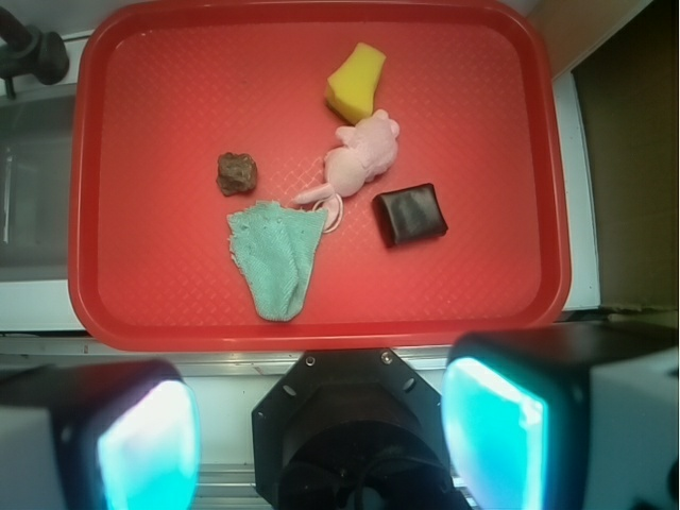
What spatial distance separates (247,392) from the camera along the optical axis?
0.278 metres

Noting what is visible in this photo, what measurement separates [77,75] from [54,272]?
0.177 meters

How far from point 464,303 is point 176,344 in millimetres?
231

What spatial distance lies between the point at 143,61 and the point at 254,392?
0.296 m

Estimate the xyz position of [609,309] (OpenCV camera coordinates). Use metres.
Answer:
(0.252, 0.044, 0.290)

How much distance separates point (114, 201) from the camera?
282 mm

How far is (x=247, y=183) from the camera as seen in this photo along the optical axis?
0.267 metres

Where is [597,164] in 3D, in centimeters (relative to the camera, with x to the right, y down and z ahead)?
(24.6, -8.6, 29.6)

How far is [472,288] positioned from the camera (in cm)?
28.7

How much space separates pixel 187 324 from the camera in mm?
278

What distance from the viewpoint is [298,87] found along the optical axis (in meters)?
0.292

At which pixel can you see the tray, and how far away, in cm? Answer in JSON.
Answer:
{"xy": [150, 128], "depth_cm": 28.6}

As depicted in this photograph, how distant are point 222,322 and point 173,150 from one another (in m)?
0.148

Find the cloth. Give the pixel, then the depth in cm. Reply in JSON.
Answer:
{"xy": [274, 256], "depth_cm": 26.5}

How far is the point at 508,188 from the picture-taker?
29.3 cm

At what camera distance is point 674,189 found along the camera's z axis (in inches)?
8.88
